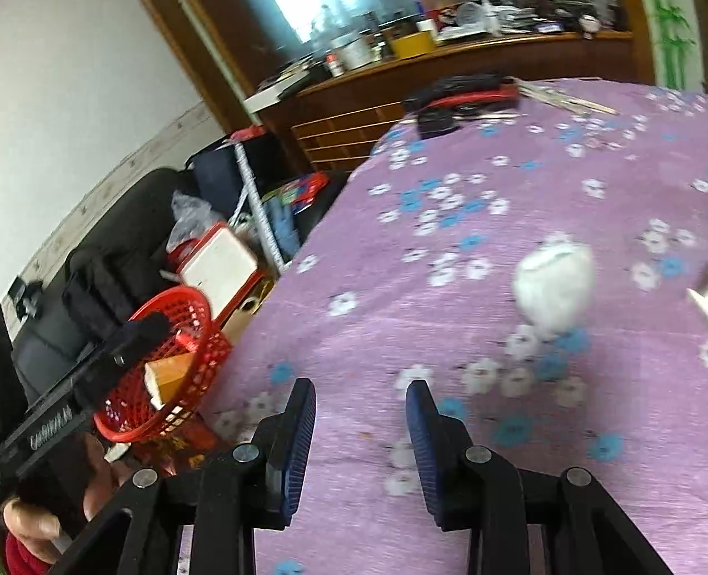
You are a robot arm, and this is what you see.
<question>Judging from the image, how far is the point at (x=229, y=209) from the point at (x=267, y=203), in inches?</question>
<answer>Approximately 5.5 in.</answer>
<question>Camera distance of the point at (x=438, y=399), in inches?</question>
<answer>Approximately 8.1 in.</answer>
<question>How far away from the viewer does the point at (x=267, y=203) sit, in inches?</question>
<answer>Approximately 42.4 in.</answer>
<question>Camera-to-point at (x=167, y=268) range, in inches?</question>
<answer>Approximately 39.5 in.</answer>
